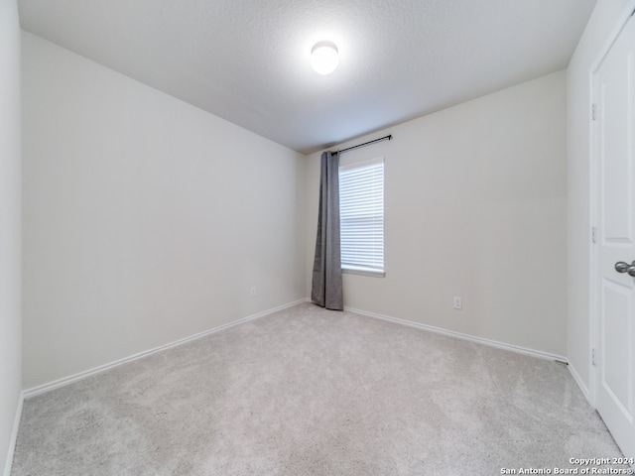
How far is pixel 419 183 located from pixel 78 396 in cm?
335

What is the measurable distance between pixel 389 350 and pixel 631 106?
2.10m

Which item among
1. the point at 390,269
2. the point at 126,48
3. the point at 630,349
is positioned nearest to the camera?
the point at 630,349

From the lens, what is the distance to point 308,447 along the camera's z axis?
1.13m

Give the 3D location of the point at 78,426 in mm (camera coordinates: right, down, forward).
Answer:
(-1299, 1029, 1261)

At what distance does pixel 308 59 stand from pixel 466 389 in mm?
2617

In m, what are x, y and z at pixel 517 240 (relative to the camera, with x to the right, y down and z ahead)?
(1.77, 0.02, 2.06)

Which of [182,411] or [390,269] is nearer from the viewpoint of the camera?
[182,411]

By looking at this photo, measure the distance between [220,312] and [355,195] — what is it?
2235mm

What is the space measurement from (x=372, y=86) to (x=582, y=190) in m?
1.74

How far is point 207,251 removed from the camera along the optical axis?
2496 millimetres

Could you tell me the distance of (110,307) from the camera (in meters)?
1.84

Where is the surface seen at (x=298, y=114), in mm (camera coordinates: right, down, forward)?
(-211, -1348, 2527)

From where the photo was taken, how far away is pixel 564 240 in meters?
1.87

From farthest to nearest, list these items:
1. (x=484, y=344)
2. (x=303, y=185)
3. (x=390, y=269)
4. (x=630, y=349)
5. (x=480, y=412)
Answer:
1. (x=303, y=185)
2. (x=390, y=269)
3. (x=484, y=344)
4. (x=480, y=412)
5. (x=630, y=349)

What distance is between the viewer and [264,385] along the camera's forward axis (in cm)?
162

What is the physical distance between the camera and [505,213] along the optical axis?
2.11 metres

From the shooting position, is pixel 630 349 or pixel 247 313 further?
pixel 247 313

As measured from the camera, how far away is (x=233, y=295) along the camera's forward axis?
2734 millimetres

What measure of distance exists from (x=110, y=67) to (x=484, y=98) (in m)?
3.27

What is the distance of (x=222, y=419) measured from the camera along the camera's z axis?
4.30 ft

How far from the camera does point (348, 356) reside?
6.57 feet

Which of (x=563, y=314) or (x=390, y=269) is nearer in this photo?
(x=563, y=314)
